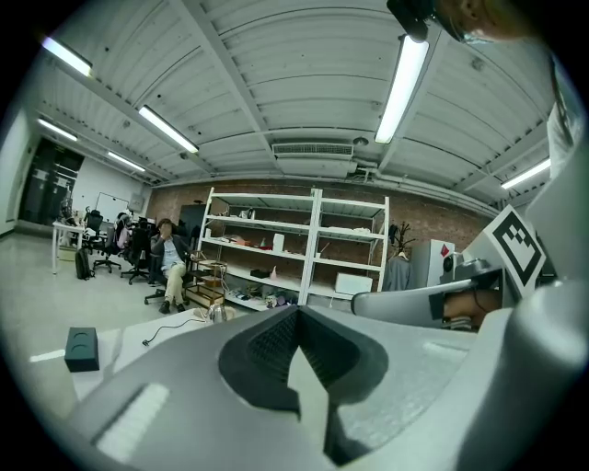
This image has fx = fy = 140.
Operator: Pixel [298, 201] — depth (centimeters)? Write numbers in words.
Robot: Two hundred nine centimetres
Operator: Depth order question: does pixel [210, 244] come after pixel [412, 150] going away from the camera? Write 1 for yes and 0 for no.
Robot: 1
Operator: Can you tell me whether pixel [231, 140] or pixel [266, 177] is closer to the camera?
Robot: Pixel [231, 140]
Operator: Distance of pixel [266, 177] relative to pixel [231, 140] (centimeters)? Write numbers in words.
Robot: Ninety-nine centimetres
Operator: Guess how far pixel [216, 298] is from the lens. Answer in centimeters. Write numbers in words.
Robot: One hundred seventy-seven centimetres
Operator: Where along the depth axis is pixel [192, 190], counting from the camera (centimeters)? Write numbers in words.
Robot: Three hundred twenty-six centimetres
